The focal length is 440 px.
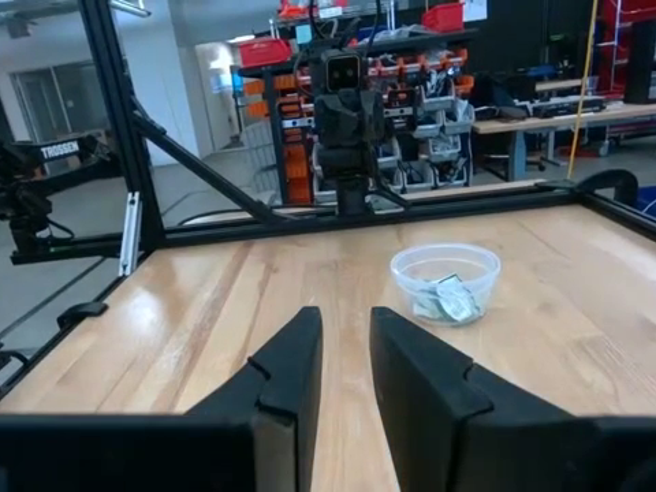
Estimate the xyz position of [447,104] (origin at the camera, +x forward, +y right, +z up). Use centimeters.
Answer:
(210.5, 55.2, 66.0)

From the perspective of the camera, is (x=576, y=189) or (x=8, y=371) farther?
(x=576, y=189)

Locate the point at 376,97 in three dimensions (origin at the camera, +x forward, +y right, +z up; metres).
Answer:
(0.580, 0.061, 0.192)

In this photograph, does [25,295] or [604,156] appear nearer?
[25,295]

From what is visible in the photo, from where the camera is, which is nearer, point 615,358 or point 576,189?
point 615,358

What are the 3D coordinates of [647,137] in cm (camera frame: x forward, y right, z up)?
(420.6, 290.2, 99.3)

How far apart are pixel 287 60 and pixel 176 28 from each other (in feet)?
11.14

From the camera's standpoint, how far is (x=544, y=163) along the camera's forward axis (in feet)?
11.49

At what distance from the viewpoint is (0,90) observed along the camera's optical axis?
15.389 feet

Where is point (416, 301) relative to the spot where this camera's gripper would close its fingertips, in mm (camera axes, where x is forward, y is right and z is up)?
(333, 82, -35)

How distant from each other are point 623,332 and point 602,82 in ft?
10.64

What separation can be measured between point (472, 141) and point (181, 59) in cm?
371.7

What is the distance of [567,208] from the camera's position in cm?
72.4

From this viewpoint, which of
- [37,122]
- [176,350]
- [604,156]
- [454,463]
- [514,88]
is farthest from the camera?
[37,122]

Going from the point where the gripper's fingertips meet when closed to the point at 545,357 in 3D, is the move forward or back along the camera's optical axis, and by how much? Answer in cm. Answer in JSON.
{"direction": "forward", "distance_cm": 27.4}

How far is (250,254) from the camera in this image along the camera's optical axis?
69.5 cm

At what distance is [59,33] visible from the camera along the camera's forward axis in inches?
183.11

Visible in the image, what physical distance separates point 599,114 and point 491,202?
1.78 meters

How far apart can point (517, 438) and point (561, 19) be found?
4.64m

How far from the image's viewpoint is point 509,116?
2320 millimetres

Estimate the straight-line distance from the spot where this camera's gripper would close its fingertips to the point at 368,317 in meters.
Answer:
0.37

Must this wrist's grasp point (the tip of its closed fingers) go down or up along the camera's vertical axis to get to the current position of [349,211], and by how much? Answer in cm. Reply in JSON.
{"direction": "up", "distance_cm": 7.8}

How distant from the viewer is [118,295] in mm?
600

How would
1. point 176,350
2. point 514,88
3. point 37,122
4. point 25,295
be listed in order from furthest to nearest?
point 37,122, point 25,295, point 514,88, point 176,350

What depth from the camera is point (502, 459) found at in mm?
51

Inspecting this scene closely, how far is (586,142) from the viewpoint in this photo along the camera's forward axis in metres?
3.88

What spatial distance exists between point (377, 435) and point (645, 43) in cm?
261.7
